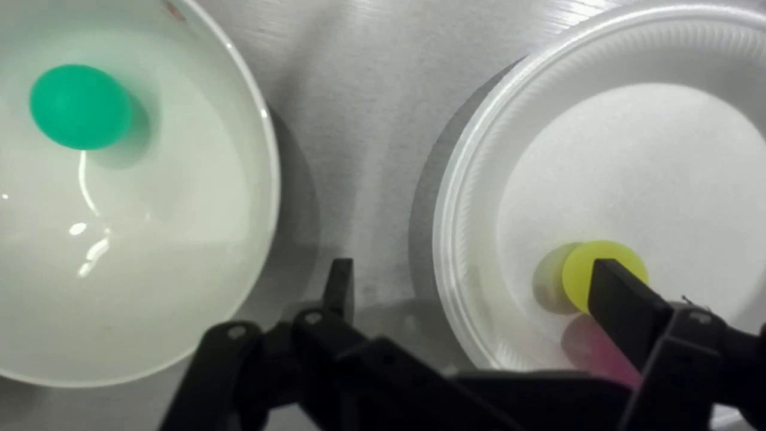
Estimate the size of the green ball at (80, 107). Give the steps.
True size ≈ 3.6 cm
Edge pixels: (80, 65), (80, 149)
Size in the image = 149 − 65 = 84 px
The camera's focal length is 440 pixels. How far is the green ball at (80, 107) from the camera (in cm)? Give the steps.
Depth = focal length × true size ÷ size in the image = 440 × 3.6 ÷ 84 = 18.9 cm
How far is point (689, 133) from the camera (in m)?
0.24
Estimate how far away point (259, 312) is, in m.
0.26
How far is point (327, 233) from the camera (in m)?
0.25
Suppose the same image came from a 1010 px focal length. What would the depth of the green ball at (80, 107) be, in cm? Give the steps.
Depth = focal length × true size ÷ size in the image = 1010 × 3.6 ÷ 84 = 43.3 cm
